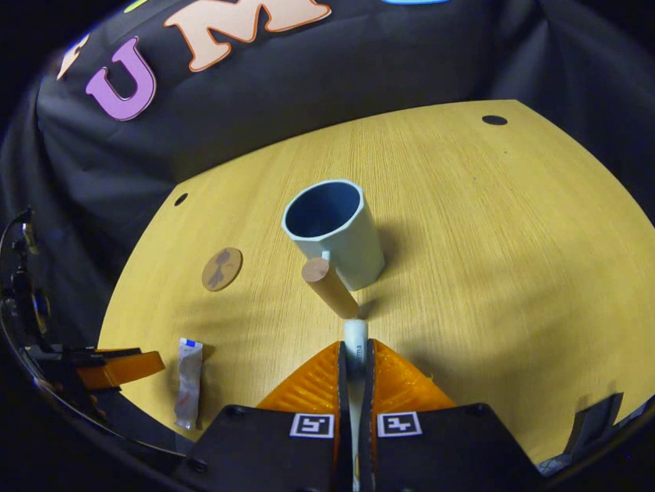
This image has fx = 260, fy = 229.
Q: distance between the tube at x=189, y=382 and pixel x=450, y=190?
Around 45.4 centimetres.
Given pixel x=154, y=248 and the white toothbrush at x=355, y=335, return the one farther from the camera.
Pixel x=154, y=248.
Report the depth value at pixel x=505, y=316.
Around 18.0 centimetres.
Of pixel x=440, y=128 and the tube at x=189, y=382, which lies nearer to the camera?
The tube at x=189, y=382.
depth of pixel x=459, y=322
Around 19.7 centimetres.
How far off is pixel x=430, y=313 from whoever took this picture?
Around 21.6 centimetres.
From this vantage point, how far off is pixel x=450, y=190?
Around 30.4 centimetres.
